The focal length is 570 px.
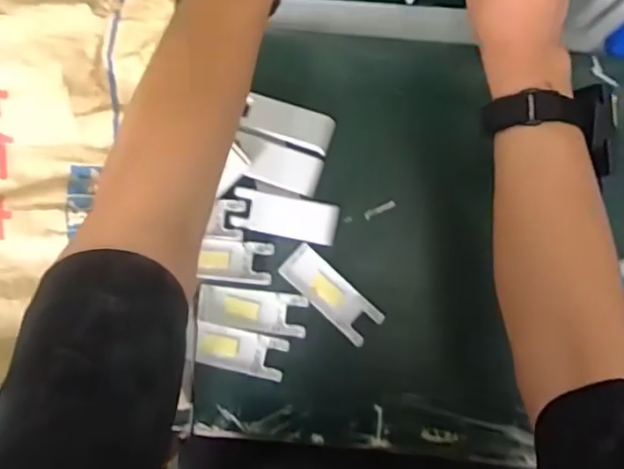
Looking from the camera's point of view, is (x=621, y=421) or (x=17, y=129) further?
(x=17, y=129)

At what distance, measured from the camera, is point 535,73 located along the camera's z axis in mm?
424

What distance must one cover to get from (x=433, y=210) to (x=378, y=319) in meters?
0.182

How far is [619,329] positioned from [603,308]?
0.053 ft

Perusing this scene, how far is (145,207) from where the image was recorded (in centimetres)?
30.8

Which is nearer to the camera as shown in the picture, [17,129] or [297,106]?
[17,129]

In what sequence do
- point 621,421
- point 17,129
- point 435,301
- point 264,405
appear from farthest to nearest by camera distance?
1. point 435,301
2. point 264,405
3. point 17,129
4. point 621,421

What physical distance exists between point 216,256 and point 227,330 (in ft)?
0.242

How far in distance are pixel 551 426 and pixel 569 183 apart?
0.167 m

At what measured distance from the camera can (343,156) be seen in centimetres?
68.3

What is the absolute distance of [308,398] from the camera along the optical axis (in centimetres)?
56.6

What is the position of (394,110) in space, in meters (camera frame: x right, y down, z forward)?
(0.096, -0.144, 0.670)

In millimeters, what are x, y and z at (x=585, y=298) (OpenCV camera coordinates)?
(190, 44, 408)

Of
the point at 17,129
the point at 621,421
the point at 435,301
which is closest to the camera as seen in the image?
the point at 621,421

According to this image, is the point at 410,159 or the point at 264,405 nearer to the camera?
the point at 264,405

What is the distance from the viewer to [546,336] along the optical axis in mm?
420

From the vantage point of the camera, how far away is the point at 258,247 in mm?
568

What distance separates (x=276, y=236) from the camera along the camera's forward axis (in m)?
0.565

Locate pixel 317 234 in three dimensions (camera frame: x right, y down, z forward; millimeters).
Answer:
(5, 0, 565)

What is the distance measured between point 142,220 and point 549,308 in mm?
294

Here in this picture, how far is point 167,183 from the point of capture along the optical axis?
318 mm

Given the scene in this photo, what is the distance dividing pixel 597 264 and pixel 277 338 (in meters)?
0.289

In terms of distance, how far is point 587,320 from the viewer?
0.406 metres
